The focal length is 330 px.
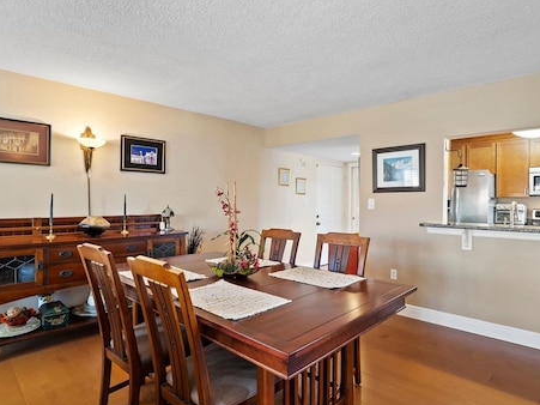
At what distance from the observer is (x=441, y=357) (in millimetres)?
2457

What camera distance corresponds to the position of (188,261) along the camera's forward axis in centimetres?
263

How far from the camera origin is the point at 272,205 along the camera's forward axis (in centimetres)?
517

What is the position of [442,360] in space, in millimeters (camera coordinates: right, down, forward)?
(1351, 1228, 2420)

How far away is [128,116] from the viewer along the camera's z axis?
12.3 ft

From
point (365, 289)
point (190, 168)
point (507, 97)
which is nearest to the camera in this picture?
point (365, 289)

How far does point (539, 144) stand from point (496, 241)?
6.80 ft

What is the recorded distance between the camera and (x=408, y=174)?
11.1ft

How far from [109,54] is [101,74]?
511 millimetres

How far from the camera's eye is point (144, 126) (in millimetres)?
3841

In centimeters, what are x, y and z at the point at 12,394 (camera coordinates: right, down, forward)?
(-159, 120, 222)

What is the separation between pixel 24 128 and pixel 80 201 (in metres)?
0.77

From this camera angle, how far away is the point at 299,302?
1.59m

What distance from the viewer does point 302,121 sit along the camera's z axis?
14.7 feet

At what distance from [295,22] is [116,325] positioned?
200cm

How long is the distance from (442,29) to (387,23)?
0.37m

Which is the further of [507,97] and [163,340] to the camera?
[507,97]

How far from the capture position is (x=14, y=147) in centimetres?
310

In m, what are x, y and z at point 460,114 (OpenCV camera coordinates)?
(1.86, -0.85, 3.01)

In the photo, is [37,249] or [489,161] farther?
[489,161]

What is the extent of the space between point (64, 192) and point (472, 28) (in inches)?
143

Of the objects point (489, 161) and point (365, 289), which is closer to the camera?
point (365, 289)

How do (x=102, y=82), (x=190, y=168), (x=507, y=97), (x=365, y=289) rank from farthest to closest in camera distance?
1. (x=190, y=168)
2. (x=102, y=82)
3. (x=507, y=97)
4. (x=365, y=289)
